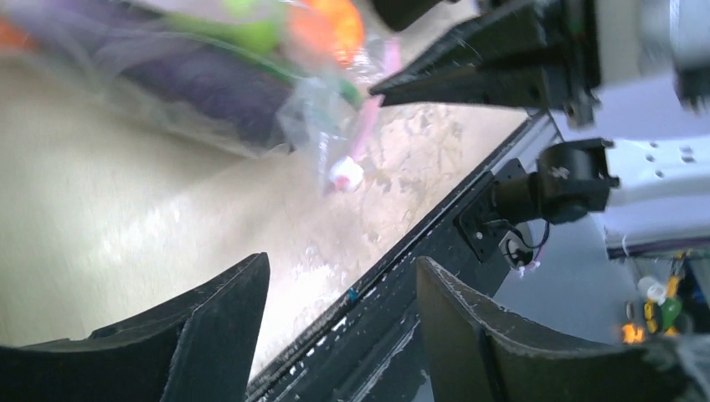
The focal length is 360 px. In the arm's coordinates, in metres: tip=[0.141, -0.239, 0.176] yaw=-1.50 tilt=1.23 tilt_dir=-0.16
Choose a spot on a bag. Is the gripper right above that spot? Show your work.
Bag: at (276, 101)
Where the gripper would land: (228, 290)
Error right in the image: about -0.007 m, ignoring height (the point only appears right of the landing spot because of the viewpoint)
Error up in the image: about 0.117 m
Image right, in the arm's axes = (cos(yaw), sin(yaw)) = (cos(-1.50), sin(-1.50)) = (0.071, -0.997)
Image up, in the arm's axes = (-sin(yaw), cos(yaw)) = (0.997, 0.071)
Move = error right * image right + error up * image up = -0.007 * (0.071, -0.997) + 0.117 * (0.997, 0.071) = (0.116, 0.015) m
New position = tip + move = (0.141, -0.239) + (0.116, 0.015) = (0.257, -0.224) m
Distance to move = sqrt(0.116^2 + 0.015^2) = 0.117 m
Lined up (within 0.02 m)? 0.117 >= 0.02, so no
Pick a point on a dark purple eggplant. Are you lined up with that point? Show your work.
Dark purple eggplant: at (209, 79)
Where the gripper would land: (228, 290)
Error right in the image: about -0.050 m
Error up in the image: about 0.119 m
Image right, in the arm's axes = (cos(yaw), sin(yaw)) = (cos(-1.50), sin(-1.50)) = (0.071, -0.997)
Image up, in the arm's axes = (-sin(yaw), cos(yaw)) = (0.997, 0.071)
Move = error right * image right + error up * image up = -0.050 * (0.071, -0.997) + 0.119 * (0.997, 0.071) = (0.115, 0.058) m
New position = tip + move = (0.141, -0.239) + (0.115, 0.058) = (0.256, -0.181) m
Distance to move = sqrt(0.115^2 + 0.058^2) = 0.129 m
Lined up (within 0.02 m)? 0.129 >= 0.02, so no
